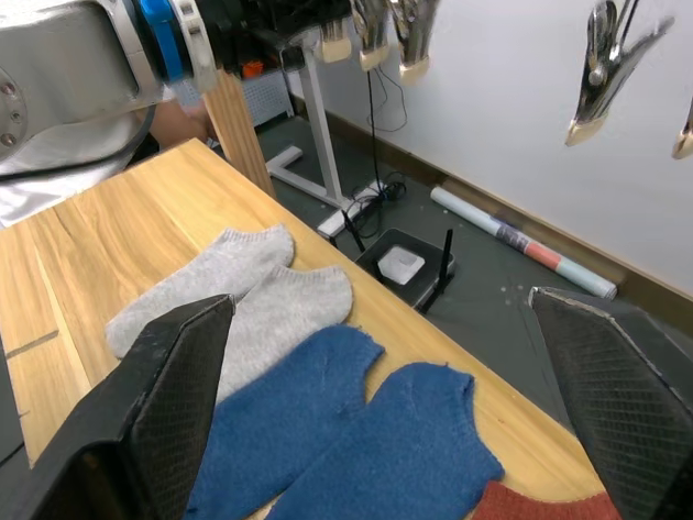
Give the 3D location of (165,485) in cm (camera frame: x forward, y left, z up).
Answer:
(6.6, 2.8, -3.5)

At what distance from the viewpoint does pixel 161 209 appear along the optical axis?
0.53 m

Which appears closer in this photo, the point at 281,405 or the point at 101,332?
the point at 281,405

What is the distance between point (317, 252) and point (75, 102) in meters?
0.25

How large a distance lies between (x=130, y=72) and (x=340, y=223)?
3.759 feet

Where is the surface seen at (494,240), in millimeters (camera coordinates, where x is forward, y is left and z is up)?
(1250, -431, 58)

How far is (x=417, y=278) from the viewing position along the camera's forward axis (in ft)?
3.71

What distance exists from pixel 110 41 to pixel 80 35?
0.041 ft

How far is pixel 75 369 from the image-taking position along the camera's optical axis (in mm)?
372

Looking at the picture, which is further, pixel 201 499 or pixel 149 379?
pixel 201 499

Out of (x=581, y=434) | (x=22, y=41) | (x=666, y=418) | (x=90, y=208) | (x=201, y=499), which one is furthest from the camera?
(x=90, y=208)

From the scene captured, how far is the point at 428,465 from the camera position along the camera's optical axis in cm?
27.5

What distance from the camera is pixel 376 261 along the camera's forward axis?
119.4 centimetres

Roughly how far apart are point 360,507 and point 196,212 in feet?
1.23

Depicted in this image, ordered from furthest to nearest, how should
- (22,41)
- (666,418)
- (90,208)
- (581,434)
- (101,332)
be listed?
(90,208), (101,332), (22,41), (581,434), (666,418)

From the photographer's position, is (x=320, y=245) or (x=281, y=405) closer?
(x=281, y=405)

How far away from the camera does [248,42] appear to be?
233mm

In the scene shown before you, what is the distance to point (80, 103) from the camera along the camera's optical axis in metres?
0.21

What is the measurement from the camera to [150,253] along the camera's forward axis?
46.9 cm

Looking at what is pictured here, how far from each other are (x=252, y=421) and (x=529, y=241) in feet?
3.42

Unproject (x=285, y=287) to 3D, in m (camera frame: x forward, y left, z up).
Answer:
(0.390, 0.055, -0.025)

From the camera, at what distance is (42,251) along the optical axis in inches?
20.04

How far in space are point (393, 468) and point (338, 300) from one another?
0.14 meters
